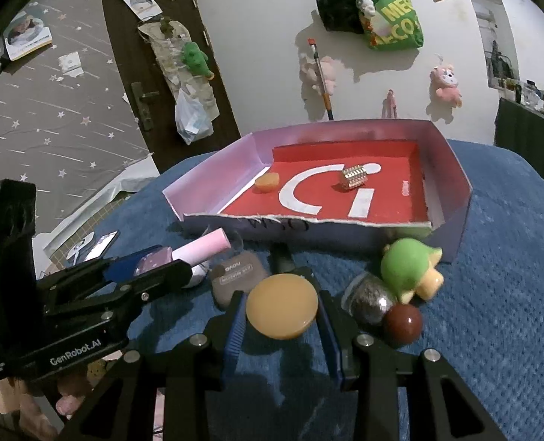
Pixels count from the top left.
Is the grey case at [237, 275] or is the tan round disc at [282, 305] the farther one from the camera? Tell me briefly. The grey case lies farther out.
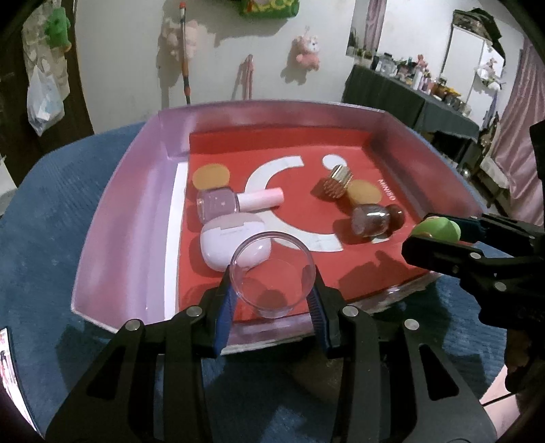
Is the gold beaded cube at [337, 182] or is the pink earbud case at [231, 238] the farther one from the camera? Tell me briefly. The gold beaded cube lies farther out.
